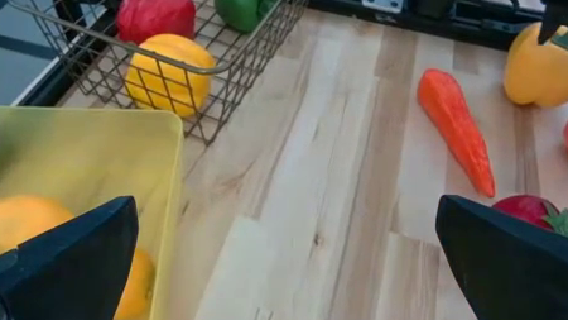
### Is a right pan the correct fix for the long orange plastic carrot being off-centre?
yes

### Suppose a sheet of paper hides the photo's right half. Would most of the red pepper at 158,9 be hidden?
no

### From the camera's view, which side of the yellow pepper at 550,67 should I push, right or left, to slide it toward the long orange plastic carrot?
right

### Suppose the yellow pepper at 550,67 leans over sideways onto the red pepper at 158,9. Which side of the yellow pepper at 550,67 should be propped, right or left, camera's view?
left

